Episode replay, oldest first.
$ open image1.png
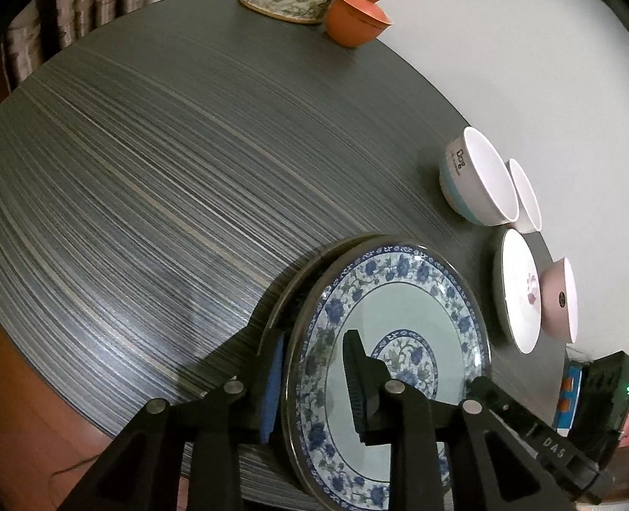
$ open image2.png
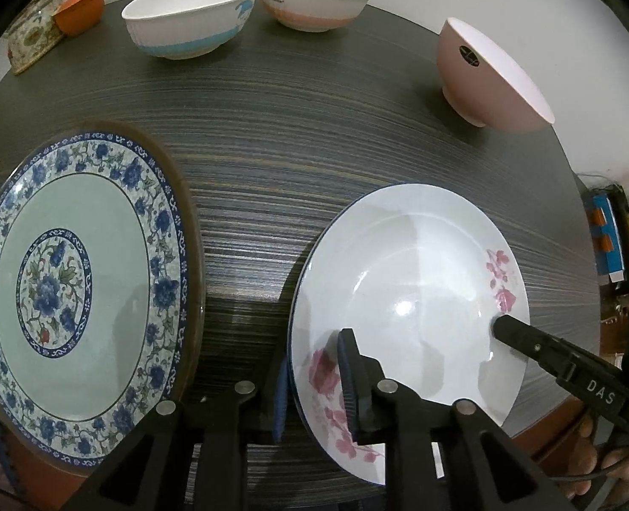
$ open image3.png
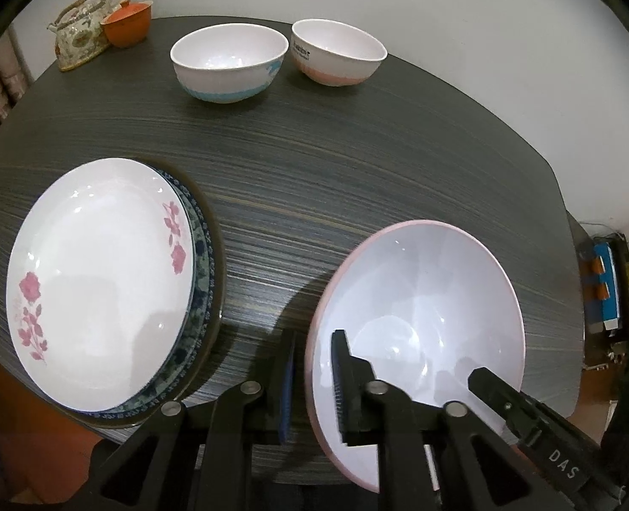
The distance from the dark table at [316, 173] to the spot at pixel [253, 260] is 0.092 meters.
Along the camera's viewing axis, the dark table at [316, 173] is 0.212 meters out.
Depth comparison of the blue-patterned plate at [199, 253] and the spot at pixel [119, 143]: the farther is the spot at pixel [119, 143].
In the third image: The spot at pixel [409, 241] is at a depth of 0.152 meters.
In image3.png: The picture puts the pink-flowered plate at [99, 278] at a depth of 0.131 meters.
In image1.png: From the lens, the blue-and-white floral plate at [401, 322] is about 0.167 meters away.
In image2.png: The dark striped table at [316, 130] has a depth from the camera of 0.151 meters.
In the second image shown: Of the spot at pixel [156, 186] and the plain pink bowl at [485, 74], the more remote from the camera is the plain pink bowl at [485, 74].
